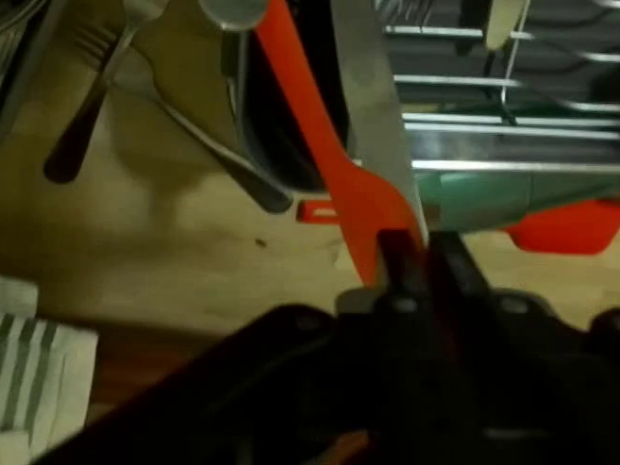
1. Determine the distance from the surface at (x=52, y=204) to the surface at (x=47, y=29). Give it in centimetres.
15.5 centimeters
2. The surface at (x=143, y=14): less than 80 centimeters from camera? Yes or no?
Yes
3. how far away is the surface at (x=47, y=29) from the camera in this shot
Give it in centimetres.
37.5 centimeters
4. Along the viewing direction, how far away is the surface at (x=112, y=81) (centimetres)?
44.0 centimeters
